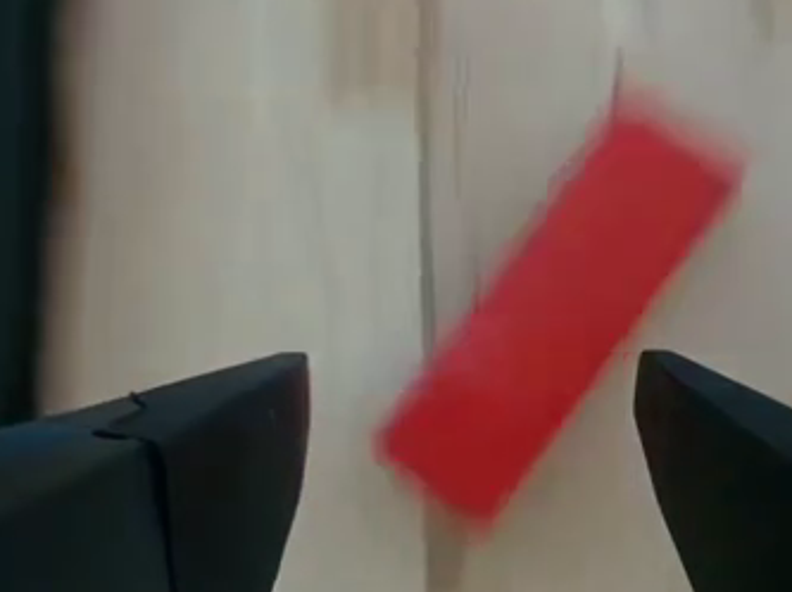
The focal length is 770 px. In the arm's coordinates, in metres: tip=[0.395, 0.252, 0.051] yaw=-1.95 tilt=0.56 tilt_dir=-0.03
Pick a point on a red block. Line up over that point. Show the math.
Red block: at (498, 391)
Spot straight below the gripper: (502, 388)
Offset right in the picture ≈ -0.001 m
Offset up in the picture ≈ 0.000 m
Picture right, in the arm's axes = (cos(yaw), sin(yaw)) = (cos(-1.95), sin(-1.95)) = (-0.370, -0.929)
Picture up, in the arm's axes = (-sin(yaw), cos(yaw)) = (0.929, -0.370)
Move = offset right × picture right + offset up × picture up = -0.001 × (-0.370, -0.929) + 0.000 × (0.929, -0.370) = (0.000, 0.001) m
New position = tip + move = (0.395, 0.252) + (0.000, 0.001) = (0.395, 0.253) m
Distance to move = √(0.000² + 0.001²) = 0.001 m
Already lined up (within 0.02 m)? 0.001 < 0.02, so yes
